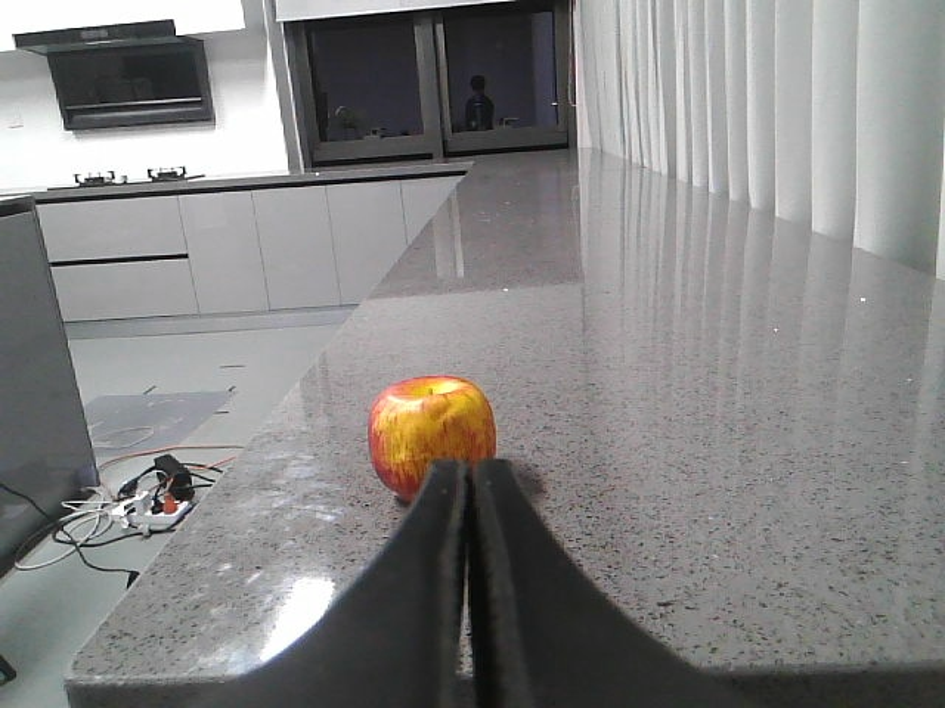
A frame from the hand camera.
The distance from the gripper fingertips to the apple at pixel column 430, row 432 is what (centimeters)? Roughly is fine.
26

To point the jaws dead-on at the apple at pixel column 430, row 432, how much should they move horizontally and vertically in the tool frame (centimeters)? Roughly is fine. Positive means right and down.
-2, 12

